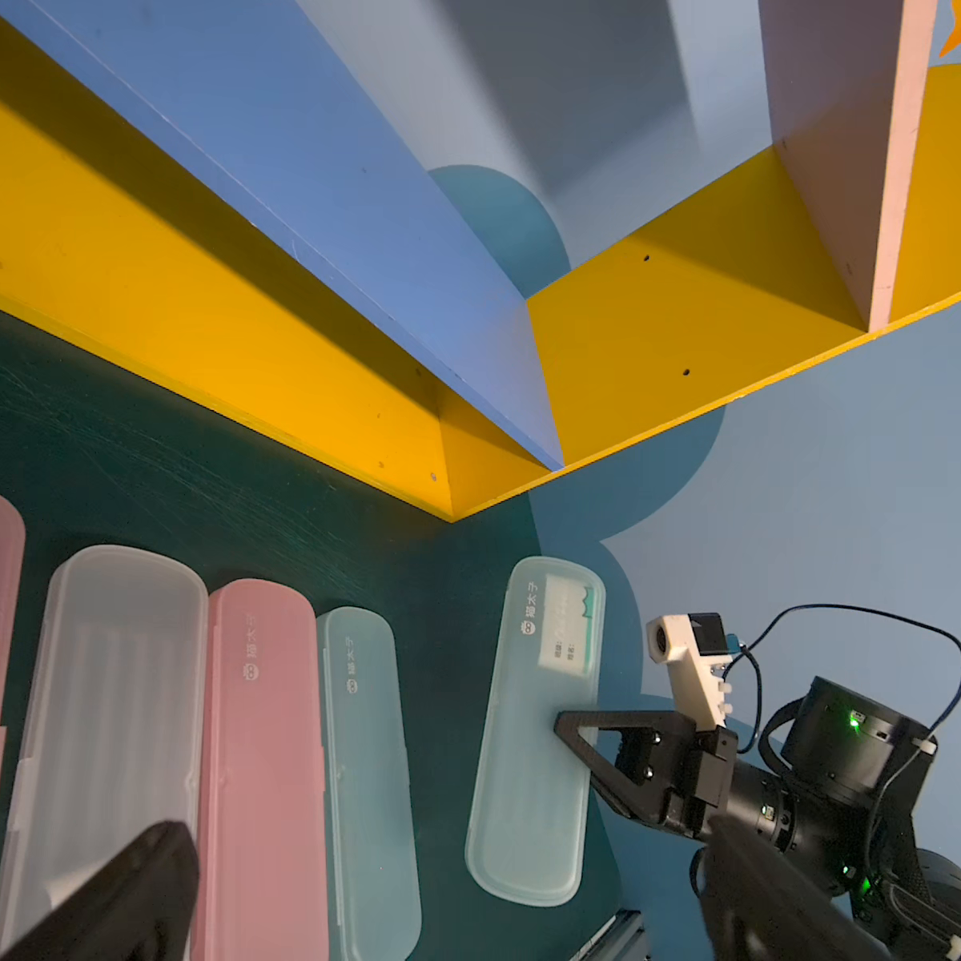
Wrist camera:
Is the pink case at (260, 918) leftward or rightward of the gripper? left
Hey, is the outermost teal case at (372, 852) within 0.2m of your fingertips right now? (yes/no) No.
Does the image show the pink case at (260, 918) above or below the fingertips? Below.
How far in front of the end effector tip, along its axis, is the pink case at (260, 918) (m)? 0.099
